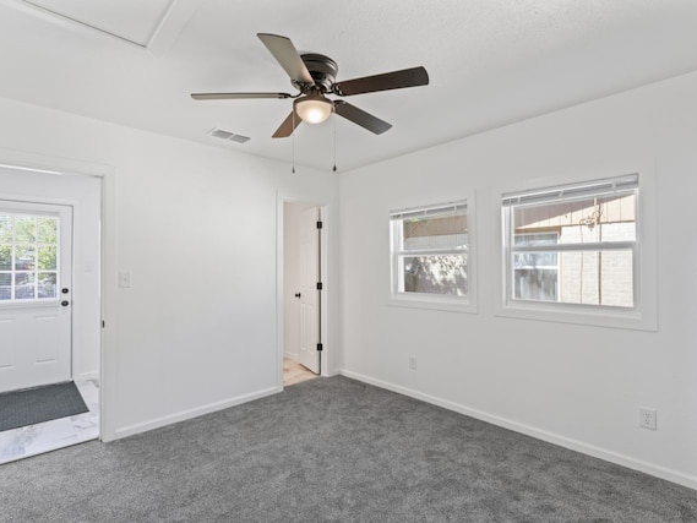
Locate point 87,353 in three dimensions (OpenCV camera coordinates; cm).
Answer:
(-313, 110, 453)

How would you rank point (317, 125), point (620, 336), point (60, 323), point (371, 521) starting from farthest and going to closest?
point (60, 323)
point (317, 125)
point (620, 336)
point (371, 521)

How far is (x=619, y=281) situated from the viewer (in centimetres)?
261

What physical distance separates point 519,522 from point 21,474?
3062 mm

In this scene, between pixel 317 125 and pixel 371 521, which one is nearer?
pixel 371 521

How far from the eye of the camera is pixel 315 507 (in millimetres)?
2112

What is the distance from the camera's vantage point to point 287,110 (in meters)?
2.79

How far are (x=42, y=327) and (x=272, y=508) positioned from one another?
379cm

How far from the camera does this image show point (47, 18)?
5.61ft

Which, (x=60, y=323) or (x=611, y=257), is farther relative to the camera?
(x=60, y=323)

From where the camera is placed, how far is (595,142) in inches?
103

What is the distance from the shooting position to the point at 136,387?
306 centimetres

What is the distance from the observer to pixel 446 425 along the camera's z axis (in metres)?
3.14

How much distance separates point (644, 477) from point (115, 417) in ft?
12.2

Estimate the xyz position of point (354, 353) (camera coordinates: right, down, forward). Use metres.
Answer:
(0.07, 1.09, 4.46)

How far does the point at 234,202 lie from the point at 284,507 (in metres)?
2.63

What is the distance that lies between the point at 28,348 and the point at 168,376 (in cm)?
220

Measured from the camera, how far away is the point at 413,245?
397 centimetres

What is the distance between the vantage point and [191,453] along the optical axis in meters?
2.72

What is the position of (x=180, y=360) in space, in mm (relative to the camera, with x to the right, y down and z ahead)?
(-1479, 874, 3319)

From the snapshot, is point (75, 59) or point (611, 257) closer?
point (75, 59)

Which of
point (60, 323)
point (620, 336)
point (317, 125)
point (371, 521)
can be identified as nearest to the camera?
point (371, 521)

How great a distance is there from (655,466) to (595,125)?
2.27m
